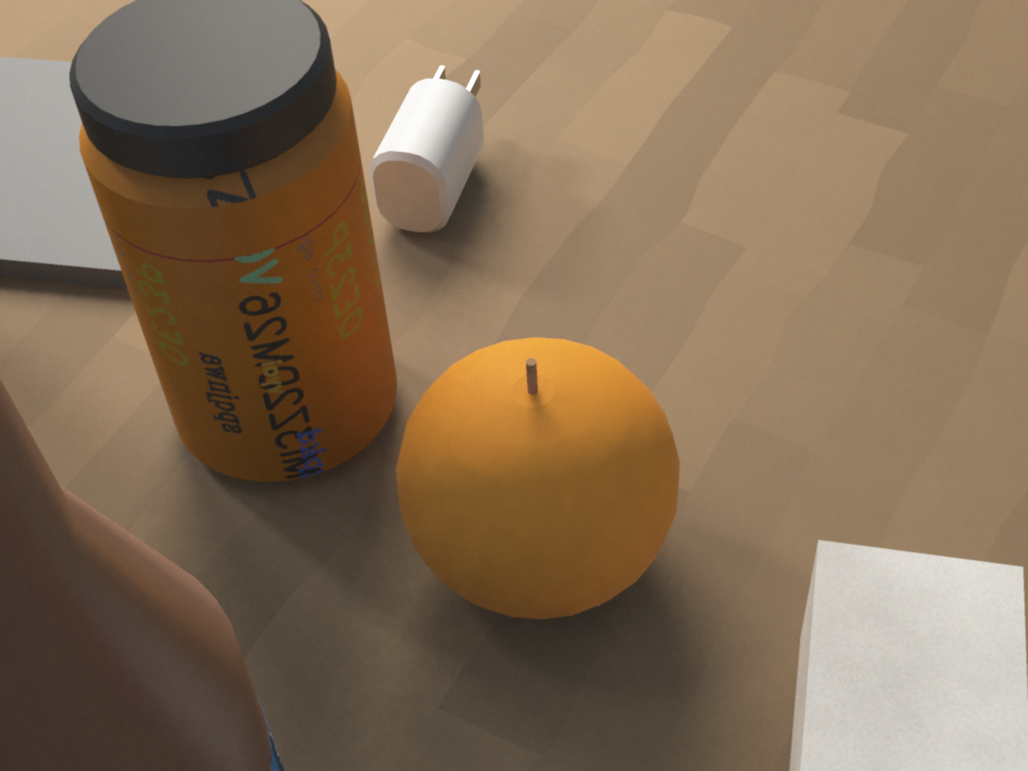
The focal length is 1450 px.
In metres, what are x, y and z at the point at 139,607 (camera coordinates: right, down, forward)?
(-0.050, 0.029, 0.192)

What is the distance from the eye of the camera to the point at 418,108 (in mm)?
471

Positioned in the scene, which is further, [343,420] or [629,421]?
[343,420]

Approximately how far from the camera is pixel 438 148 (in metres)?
0.461

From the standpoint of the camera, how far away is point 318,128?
1.119 feet

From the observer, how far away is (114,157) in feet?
1.085

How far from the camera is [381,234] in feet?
1.580

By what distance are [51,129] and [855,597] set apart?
33.6cm

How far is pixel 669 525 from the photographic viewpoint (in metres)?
0.359

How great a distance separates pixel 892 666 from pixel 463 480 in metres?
0.104

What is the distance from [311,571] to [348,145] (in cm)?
11.8

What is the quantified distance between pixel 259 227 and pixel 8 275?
0.571ft

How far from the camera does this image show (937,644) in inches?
12.58

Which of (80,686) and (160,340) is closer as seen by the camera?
(80,686)

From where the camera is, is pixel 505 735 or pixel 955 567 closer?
pixel 955 567

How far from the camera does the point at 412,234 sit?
1.578 feet

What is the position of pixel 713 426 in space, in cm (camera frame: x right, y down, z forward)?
(5.8, 1.2, 41.9)
